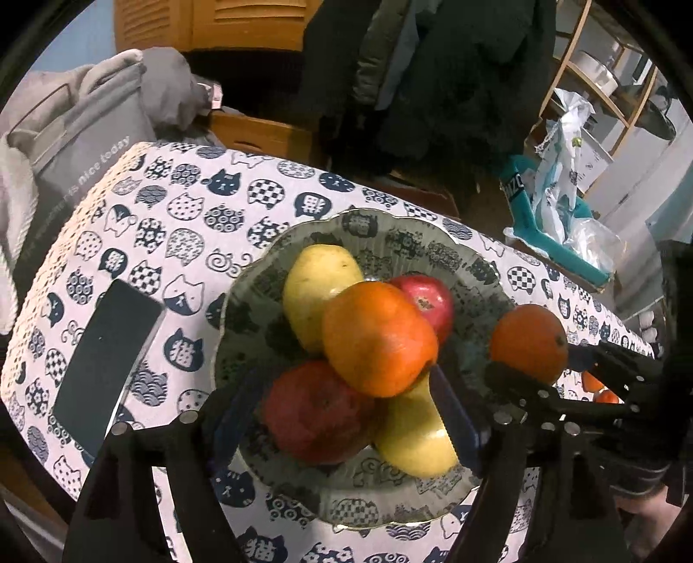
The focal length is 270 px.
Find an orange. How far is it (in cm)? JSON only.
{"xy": [379, 343], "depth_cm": 11.5}
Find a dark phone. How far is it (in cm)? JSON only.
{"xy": [119, 333], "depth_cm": 17.0}
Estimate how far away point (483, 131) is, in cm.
41.6
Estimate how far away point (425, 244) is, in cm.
25.8
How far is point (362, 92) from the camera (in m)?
0.383
